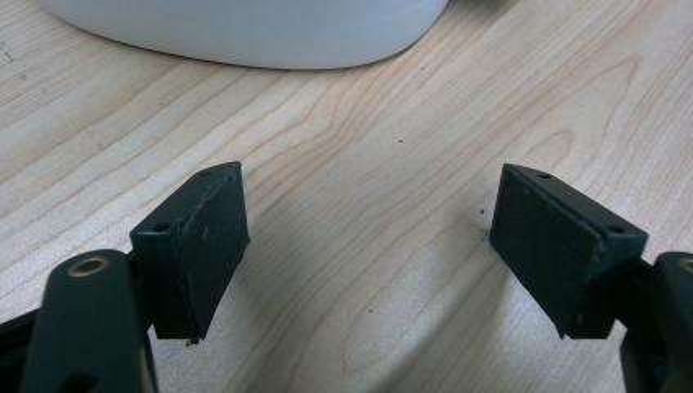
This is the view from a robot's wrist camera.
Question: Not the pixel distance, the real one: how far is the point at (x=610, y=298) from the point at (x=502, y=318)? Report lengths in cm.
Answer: Close to 3.7 centimeters.

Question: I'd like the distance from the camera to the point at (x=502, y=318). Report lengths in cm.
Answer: I'd say 9.4 centimeters.

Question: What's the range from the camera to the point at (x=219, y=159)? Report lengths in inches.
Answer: Depth: 4.5 inches.

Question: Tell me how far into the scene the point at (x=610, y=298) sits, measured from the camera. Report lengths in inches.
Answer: 2.4 inches from the camera.

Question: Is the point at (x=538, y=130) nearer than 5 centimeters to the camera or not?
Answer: no

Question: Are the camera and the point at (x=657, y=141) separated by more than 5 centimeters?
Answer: yes

